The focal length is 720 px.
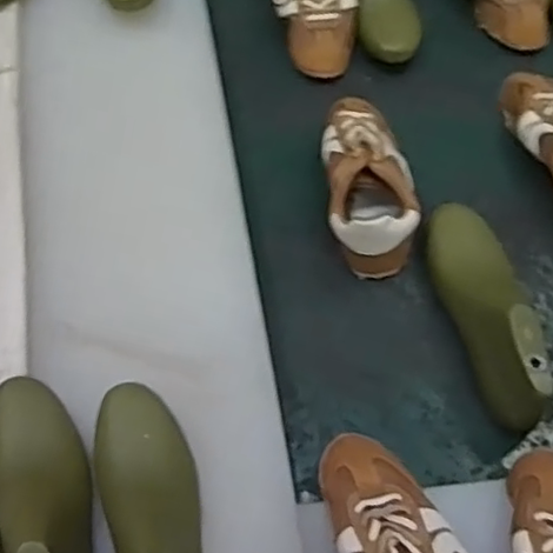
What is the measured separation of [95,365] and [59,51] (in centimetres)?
41.0

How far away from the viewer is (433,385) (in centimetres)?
71.1

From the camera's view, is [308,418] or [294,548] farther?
[308,418]

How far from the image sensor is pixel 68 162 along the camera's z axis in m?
0.775

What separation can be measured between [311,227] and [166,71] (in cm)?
25.6

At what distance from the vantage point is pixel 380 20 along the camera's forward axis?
94.4 centimetres

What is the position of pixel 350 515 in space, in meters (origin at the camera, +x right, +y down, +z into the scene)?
(0.058, 0.191, 0.566)

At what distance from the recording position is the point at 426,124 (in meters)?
0.933

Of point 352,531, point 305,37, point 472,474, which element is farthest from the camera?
point 305,37

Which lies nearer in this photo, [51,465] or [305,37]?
[51,465]

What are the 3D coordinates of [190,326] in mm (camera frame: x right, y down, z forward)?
(-87, 50, 707)

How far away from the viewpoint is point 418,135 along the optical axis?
927 mm

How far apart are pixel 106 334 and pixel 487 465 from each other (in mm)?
381

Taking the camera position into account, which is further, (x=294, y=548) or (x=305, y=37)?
(x=305, y=37)

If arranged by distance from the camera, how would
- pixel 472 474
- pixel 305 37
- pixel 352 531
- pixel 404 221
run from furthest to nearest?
pixel 305 37 > pixel 404 221 > pixel 472 474 > pixel 352 531

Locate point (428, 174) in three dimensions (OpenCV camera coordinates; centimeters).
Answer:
(18.3, -12.2, 91.3)

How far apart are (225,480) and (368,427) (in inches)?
6.02

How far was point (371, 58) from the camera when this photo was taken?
37.71 inches

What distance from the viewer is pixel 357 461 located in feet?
1.979

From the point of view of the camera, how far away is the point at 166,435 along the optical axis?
23.50 inches

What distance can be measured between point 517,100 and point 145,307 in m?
0.506

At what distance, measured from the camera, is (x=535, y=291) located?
792 millimetres

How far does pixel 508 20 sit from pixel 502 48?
0.034 metres
